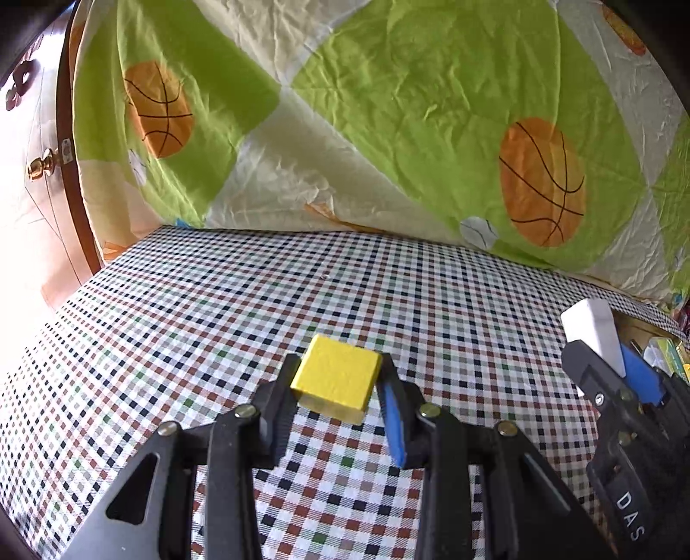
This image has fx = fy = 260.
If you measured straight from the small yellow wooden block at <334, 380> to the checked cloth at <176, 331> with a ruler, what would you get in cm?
Between the small yellow wooden block at <334, 380> and the checked cloth at <176, 331>, the distance is 17.6 centimeters.

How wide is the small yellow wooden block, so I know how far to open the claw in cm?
The real-world width of the small yellow wooden block is close to 2.8 centimeters.

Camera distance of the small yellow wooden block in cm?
The small yellow wooden block has a depth from the camera of 9.2 centimeters.

